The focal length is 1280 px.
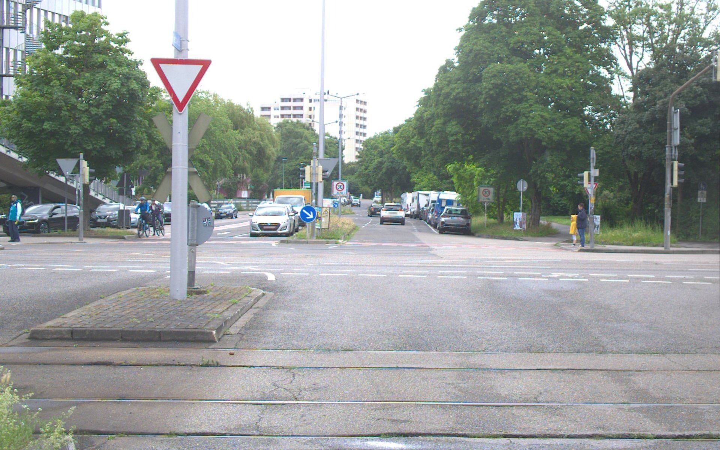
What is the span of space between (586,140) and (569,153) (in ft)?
3.50

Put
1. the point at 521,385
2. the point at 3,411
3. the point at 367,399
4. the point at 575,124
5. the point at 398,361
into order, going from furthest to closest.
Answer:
1. the point at 575,124
2. the point at 398,361
3. the point at 521,385
4. the point at 367,399
5. the point at 3,411

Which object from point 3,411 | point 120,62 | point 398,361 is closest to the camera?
point 3,411

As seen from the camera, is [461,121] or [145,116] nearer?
[145,116]

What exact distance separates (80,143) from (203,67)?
1362 inches

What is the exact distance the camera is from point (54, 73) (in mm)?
51877

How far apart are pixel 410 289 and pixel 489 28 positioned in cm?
5109

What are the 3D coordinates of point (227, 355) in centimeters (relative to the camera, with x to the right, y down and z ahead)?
(-127, 132, 1263)

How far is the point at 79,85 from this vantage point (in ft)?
169

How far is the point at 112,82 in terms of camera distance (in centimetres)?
5071

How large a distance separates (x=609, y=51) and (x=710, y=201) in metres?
9.40

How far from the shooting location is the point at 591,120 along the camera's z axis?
63886mm

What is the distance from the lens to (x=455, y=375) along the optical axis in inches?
453

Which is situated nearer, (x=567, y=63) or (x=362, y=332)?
(x=362, y=332)

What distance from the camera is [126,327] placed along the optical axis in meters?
14.0

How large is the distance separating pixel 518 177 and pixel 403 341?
55320mm

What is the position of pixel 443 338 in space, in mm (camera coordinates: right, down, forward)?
(941, 1288, 14154)

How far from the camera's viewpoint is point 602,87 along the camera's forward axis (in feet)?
216

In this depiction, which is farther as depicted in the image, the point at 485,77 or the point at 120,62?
the point at 485,77

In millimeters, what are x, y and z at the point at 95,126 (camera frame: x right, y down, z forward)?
(-10353, -3660, 50675)

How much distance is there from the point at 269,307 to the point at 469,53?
52.7 meters

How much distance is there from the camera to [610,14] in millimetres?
65883

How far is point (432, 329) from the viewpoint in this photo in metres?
14.9
